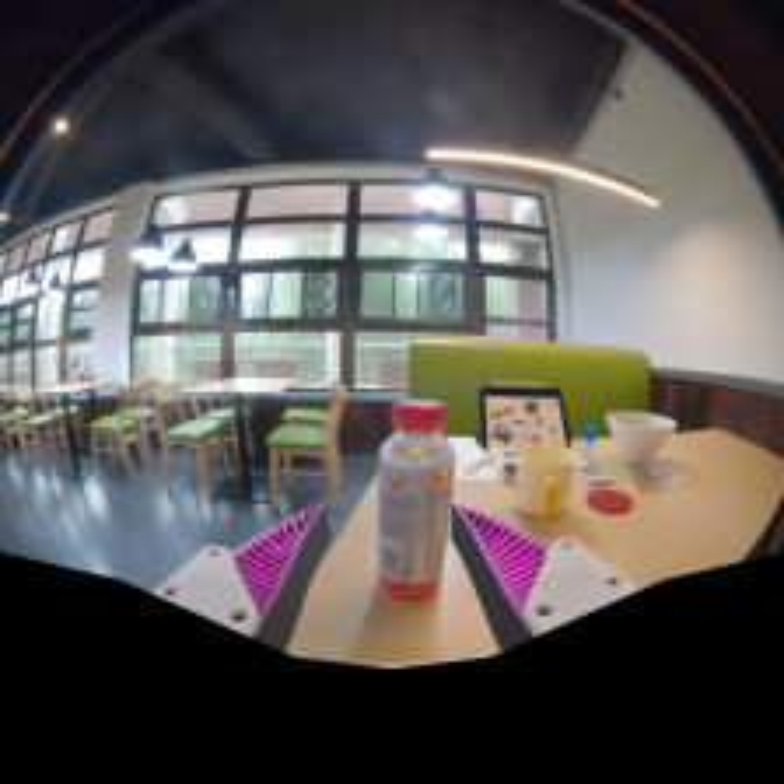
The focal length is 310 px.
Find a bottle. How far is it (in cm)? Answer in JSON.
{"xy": [414, 502], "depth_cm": 22.0}
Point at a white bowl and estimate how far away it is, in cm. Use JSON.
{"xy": [638, 439], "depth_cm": 48.1}
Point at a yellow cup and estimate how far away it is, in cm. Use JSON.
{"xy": [544, 481], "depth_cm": 36.8}
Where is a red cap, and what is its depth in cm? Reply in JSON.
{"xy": [418, 418], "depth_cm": 22.8}
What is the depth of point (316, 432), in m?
2.050
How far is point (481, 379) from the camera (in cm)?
133.2
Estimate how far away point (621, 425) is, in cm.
51.8
